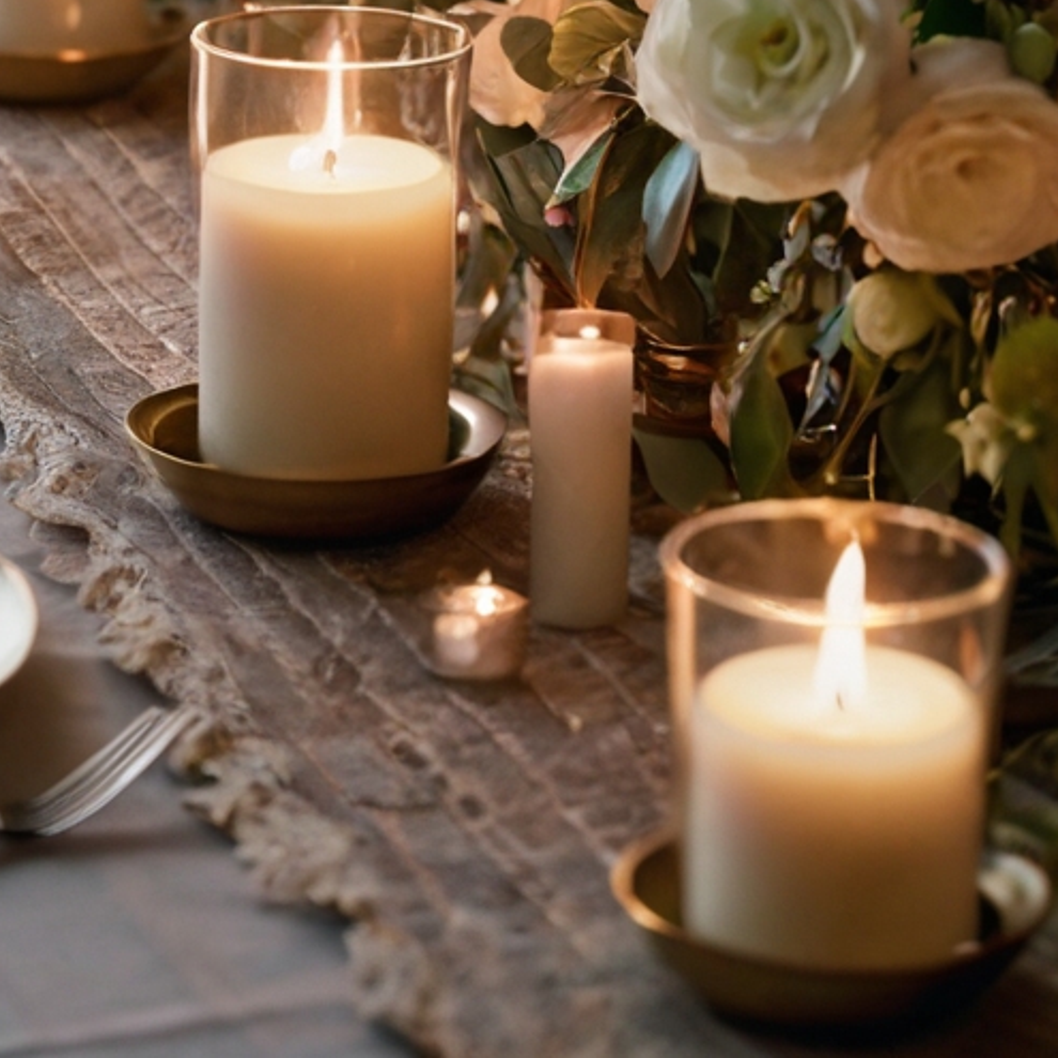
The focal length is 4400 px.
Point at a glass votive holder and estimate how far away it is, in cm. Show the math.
Position in the image: (325, 240)
Endpoints: (321, 477), (330, 7)
Apparent size = √((330 - 321)² + (477 - 7)²) = 470 px
Actual size ≈ 14.0 cm
Distance from the camera = focal length · actual size / apparent size = 4400 · 14.0 / 470 = 131.1 cm
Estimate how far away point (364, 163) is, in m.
1.325
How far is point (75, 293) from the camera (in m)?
1.532
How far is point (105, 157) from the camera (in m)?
1.694
